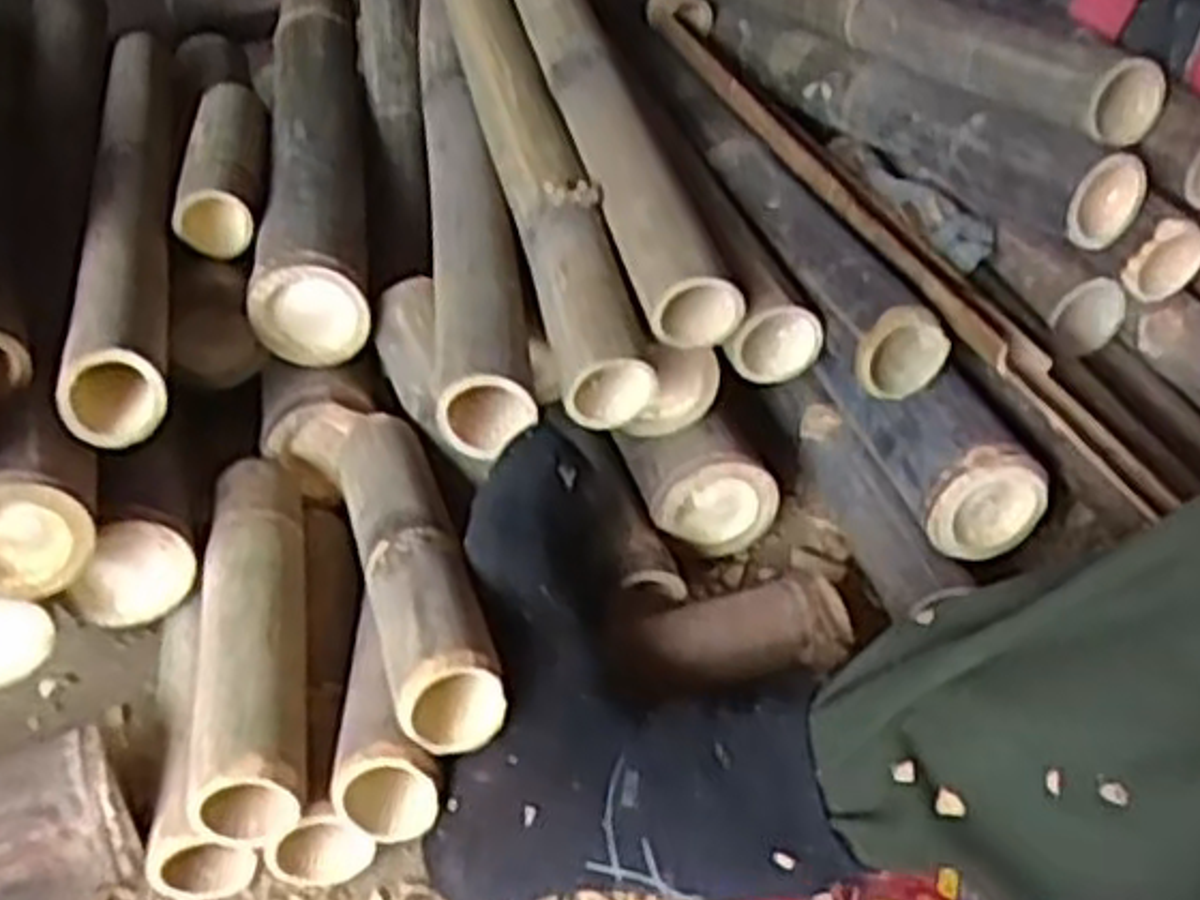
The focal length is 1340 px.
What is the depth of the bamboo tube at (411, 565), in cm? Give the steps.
Endpoints: (380, 413), (464, 754)
True span ≈ 18.7 cm
Span in pixels = √((464 − 380)² + (754 − 413)²) = 351 px
Distance from the camera = focal length × true span / span in pixels = 1340 × 18.7 / 351 = 71.4 cm
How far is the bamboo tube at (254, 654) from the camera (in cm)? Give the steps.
Endpoints: (249, 458), (247, 847)
True span ≈ 21.0 cm
Span in pixels = √((249 − 247)² + (847 − 458)²) = 389 px
Distance from the camera = focal length × true span / span in pixels = 1340 × 21.0 / 389 = 72.3 cm
